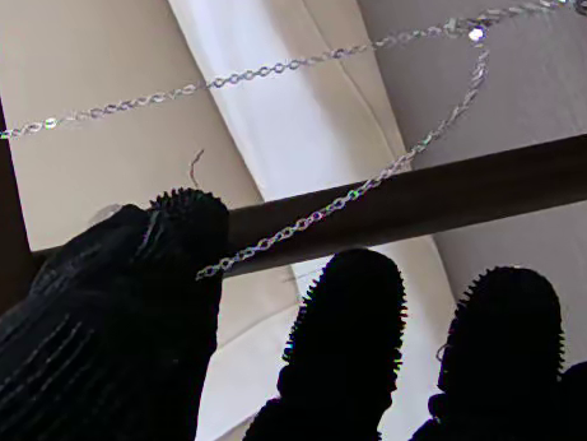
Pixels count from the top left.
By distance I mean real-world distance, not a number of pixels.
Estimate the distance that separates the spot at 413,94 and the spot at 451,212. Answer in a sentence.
The spot at 413,94 and the spot at 451,212 are 195 mm apart.
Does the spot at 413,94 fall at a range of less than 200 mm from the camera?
Nope.
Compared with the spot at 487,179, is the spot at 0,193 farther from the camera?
Nope.
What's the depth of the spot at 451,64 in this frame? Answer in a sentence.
The distance from the camera to the spot at 451,64 is 289 mm.
